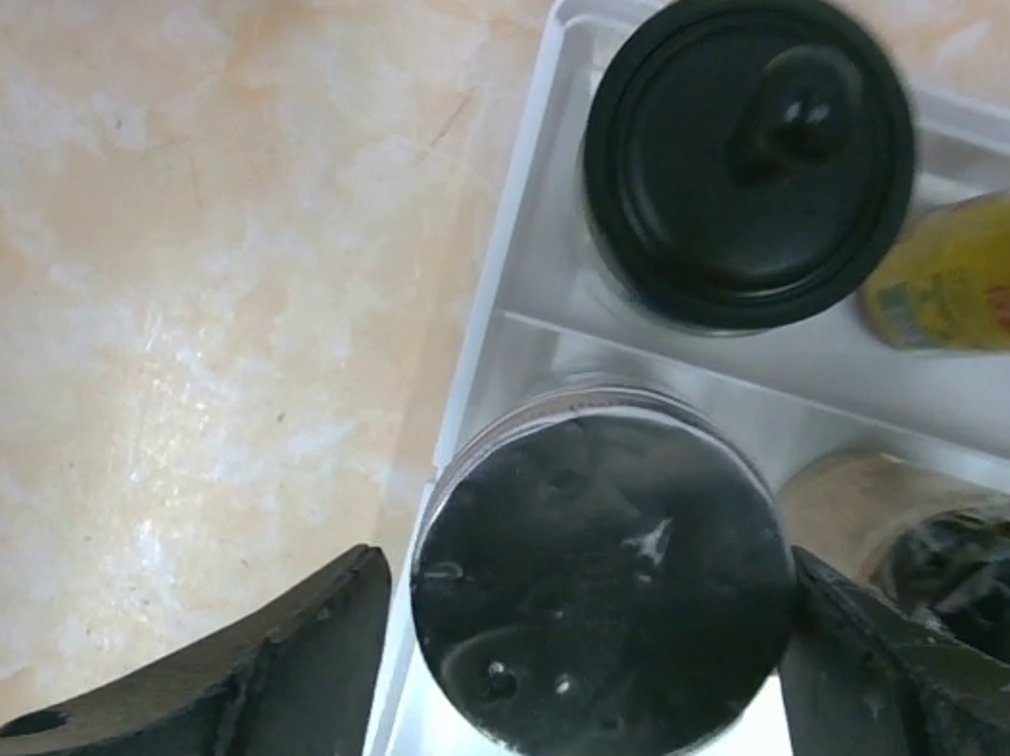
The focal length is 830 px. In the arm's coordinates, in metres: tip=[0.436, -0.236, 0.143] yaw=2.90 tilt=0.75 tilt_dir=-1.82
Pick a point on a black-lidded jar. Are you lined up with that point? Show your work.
Black-lidded jar: at (745, 154)
Going straight down, the gripper lands at: (576, 568)
Offset right in the image ≈ 0.026 m
Offset up in the image ≈ 0.069 m
Image right, in the arm's axes = (cos(yaw), sin(yaw)) = (cos(2.90), sin(2.90)) = (-0.971, 0.239)
Image up, in the arm's axes = (-sin(yaw), cos(yaw)) = (-0.239, -0.971)
Move = offset right × image right + offset up × image up = 0.026 × (-0.971, 0.239) + 0.069 × (-0.239, -0.971) = (-0.042, -0.061) m
Goal = tip + move = (0.436, -0.236) + (-0.042, -0.061) = (0.394, -0.297) m
Distance to move = √((-0.042)² + (-0.061)²) = 0.074 m
Lined up (within 0.02 m)? 0.074 ≥ 0.02, so no
